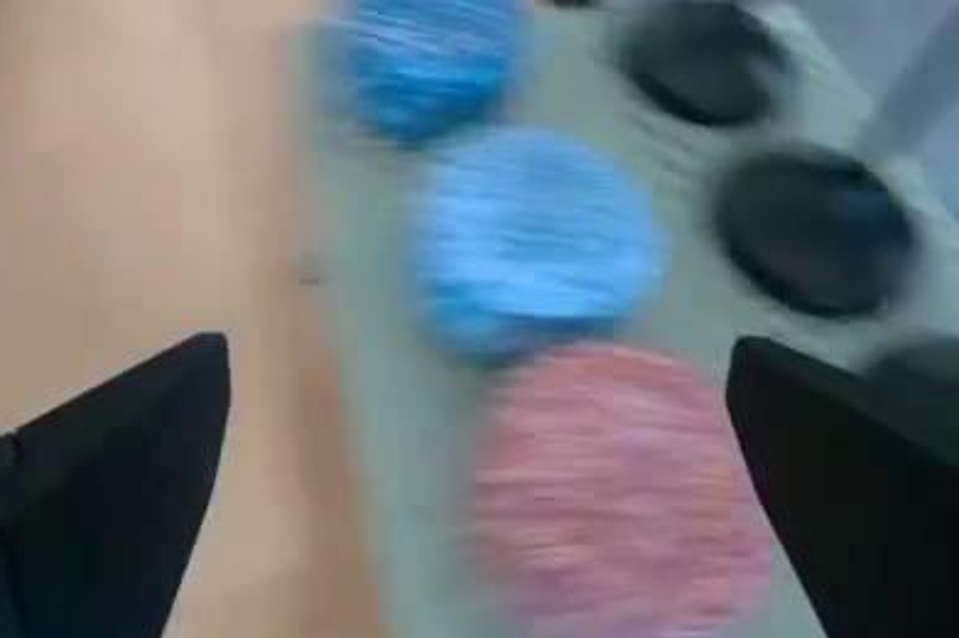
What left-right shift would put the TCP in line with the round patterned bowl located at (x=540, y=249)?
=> 2.0 centimeters to the right or so.
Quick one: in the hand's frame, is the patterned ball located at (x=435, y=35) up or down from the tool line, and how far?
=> It's 2.8 centimeters up.
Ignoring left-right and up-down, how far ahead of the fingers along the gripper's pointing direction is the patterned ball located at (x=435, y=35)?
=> About 14.2 centimeters, forward only.
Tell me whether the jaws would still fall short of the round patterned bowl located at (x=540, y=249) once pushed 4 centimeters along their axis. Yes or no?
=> yes
